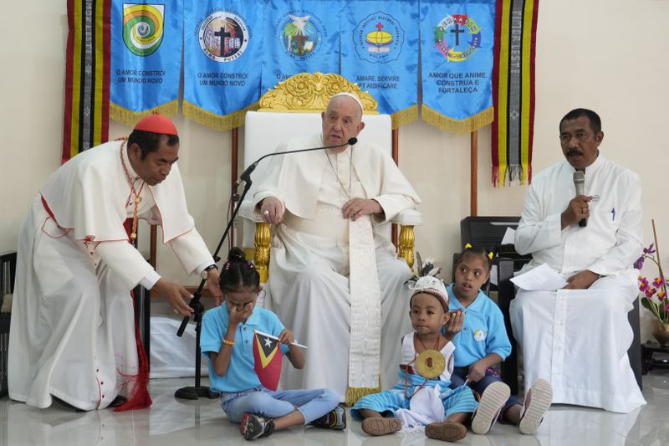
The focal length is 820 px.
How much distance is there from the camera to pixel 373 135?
597 cm

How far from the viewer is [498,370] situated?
5168 mm

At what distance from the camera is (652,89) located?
686cm

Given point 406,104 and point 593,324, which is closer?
point 593,324

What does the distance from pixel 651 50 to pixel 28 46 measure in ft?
16.6

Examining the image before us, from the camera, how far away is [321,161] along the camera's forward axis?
5402mm

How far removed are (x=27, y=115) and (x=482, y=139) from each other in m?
3.65

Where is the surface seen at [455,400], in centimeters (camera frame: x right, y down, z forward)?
(59, 87, 401)

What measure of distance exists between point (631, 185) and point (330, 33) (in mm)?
2657

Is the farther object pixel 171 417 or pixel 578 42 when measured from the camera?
pixel 578 42

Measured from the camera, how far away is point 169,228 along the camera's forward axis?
4.58 metres

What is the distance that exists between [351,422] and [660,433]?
148 cm

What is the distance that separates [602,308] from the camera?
465 centimetres

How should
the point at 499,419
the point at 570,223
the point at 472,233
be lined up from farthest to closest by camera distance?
the point at 472,233 → the point at 570,223 → the point at 499,419

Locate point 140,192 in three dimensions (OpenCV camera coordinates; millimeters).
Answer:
(-1069, -166, 4531)

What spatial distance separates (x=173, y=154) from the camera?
431cm

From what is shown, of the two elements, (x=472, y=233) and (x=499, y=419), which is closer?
(x=499, y=419)

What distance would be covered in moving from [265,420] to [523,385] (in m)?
2.19

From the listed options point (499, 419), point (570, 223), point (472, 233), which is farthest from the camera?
point (472, 233)

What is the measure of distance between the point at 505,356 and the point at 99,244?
222cm

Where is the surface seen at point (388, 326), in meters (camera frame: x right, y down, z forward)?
(0.32, 0.61, 4.84)

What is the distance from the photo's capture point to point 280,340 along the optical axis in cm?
388

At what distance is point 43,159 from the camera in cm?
642
